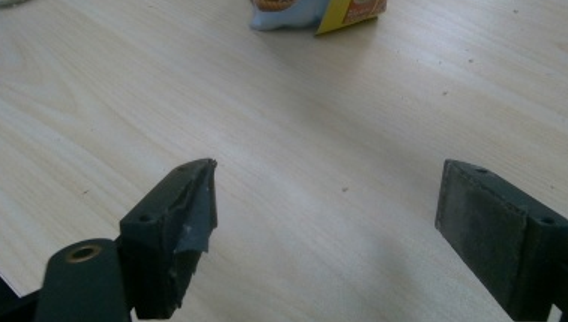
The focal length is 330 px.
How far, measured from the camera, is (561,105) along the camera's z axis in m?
0.156

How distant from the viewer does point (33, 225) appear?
13.4 centimetres

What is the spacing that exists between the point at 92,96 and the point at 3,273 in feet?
0.278

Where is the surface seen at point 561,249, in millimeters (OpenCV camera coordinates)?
(55, 17, 62)

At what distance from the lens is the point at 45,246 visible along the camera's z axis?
0.425ft

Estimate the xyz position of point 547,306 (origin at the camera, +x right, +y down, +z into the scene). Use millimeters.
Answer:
(55, 30, 66)

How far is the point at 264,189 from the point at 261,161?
0.54 inches

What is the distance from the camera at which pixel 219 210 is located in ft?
0.440

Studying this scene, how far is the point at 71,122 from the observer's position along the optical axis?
0.519 feet

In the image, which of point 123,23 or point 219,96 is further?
point 123,23

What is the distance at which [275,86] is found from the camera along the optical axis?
165 millimetres

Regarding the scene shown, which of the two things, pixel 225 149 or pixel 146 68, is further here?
pixel 146 68

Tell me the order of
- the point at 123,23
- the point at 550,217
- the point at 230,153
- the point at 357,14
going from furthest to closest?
the point at 123,23 > the point at 357,14 > the point at 230,153 > the point at 550,217

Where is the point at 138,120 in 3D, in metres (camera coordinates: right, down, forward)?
(-0.069, -0.019, 0.157)

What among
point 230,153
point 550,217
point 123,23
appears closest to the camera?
point 550,217

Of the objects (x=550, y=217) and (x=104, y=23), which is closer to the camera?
(x=550, y=217)

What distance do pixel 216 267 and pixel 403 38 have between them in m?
0.155

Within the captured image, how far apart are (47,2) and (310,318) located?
0.233 meters

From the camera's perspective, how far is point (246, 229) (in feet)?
0.426

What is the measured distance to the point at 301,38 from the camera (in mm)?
182

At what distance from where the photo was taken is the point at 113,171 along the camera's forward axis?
145mm

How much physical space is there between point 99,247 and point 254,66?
129 millimetres

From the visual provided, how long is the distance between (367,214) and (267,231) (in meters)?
0.041
